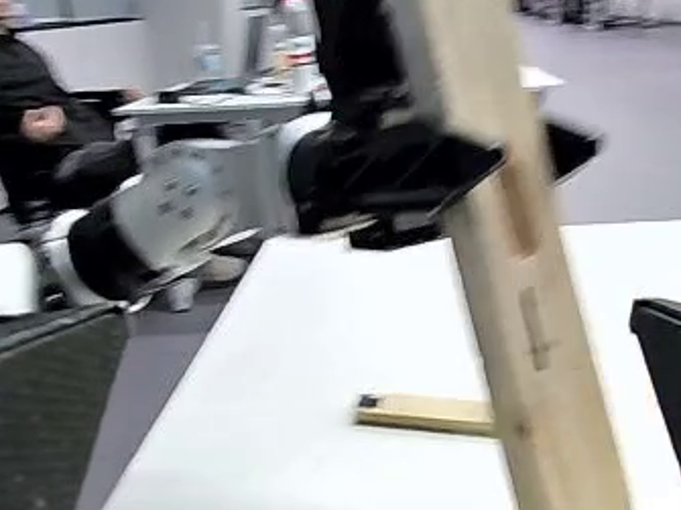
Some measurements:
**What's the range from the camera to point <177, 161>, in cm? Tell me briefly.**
Maybe 31.7 cm.

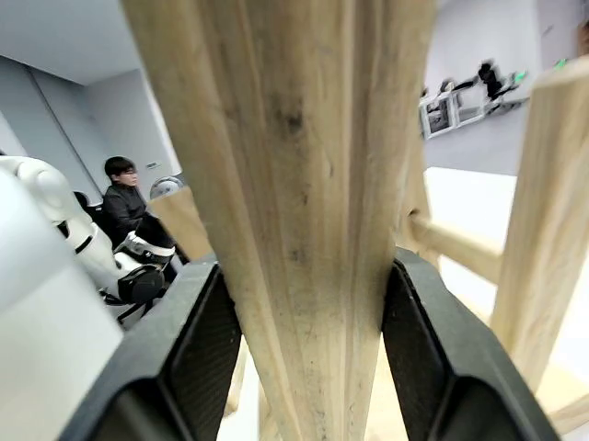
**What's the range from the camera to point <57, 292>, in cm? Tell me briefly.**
Maybe 20.8 cm.

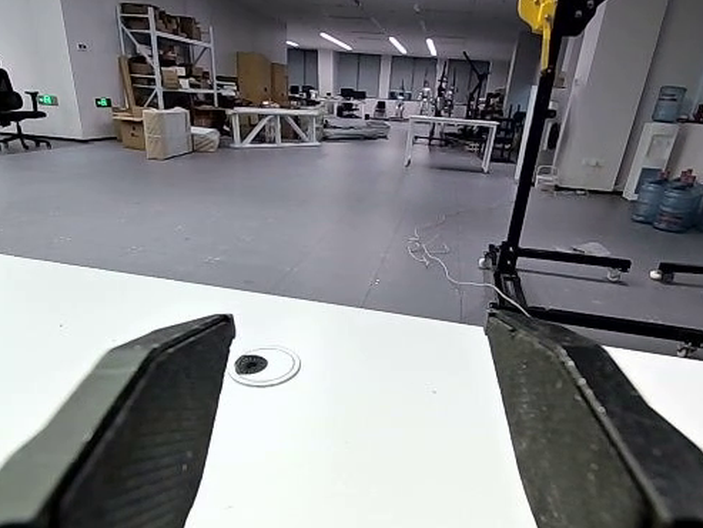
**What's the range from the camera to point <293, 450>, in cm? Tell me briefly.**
Maybe 27.8 cm.

